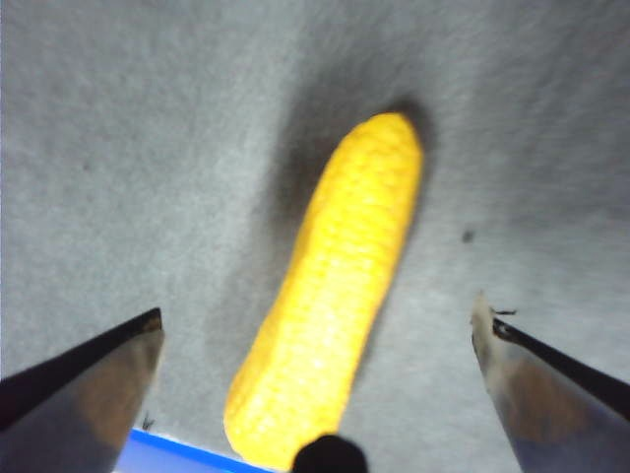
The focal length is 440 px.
Find the left/right offset of the corn @ x=289, y=391 relative to the tips of the gripper. Answer in cm.
1.1 left
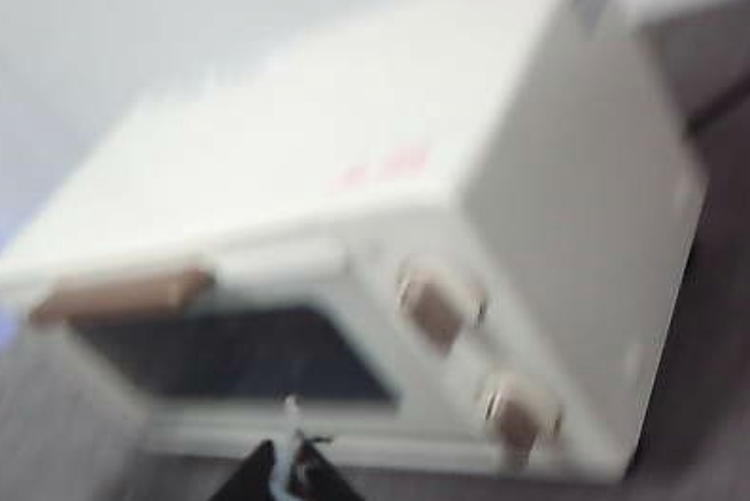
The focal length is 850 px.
Find the left/right offset of the beige handle @ x=163, y=293 relative to the tips of the gripper. Answer in cm.
6.0 left
